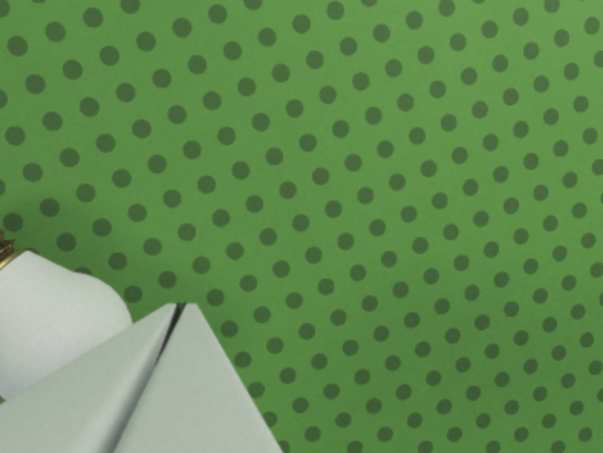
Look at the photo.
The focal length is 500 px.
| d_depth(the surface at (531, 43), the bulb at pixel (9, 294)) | 57 mm |
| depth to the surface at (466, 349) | 211 mm |
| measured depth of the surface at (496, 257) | 207 mm |
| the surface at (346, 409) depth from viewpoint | 205 mm |
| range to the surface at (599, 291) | 218 mm |
